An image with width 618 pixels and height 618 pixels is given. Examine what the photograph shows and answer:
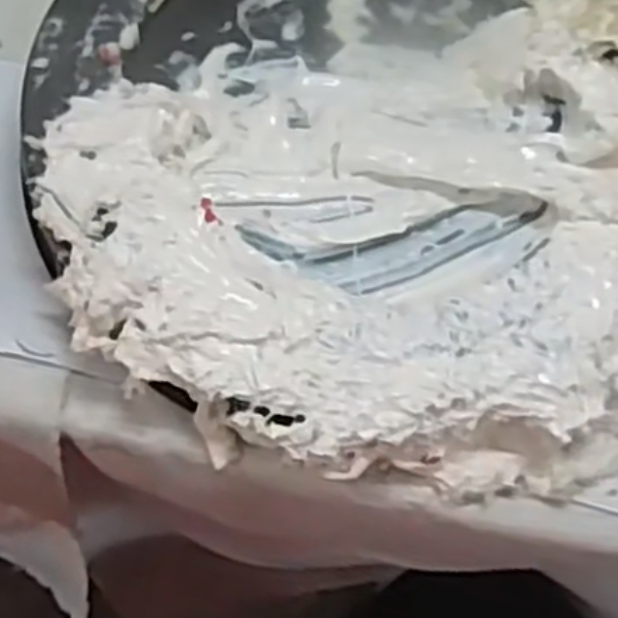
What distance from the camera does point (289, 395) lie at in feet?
1.183

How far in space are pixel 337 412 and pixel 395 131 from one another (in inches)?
5.10

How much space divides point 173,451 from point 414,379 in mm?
100

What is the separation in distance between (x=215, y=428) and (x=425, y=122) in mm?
160

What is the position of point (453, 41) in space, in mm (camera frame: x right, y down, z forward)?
(66, -123, 447)

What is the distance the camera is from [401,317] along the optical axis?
376mm

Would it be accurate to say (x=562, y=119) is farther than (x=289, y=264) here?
Yes

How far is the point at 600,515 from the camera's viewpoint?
1.301 ft

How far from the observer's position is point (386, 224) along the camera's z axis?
1.332 ft

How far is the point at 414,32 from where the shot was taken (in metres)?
0.450

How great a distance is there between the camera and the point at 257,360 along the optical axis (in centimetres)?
36.4

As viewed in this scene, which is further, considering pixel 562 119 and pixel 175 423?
pixel 562 119

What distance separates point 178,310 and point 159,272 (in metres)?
0.017

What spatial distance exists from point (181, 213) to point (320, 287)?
0.202 ft

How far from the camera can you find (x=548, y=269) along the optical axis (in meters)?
0.389

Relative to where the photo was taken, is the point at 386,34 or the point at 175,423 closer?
the point at 175,423

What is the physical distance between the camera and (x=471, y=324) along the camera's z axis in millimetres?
376

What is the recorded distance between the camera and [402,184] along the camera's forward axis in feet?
1.354

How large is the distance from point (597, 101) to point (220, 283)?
0.177 metres

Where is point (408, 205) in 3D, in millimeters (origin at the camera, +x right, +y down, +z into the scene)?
(41, -43, 411)

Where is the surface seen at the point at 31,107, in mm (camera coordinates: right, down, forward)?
(-117, -85, 398)
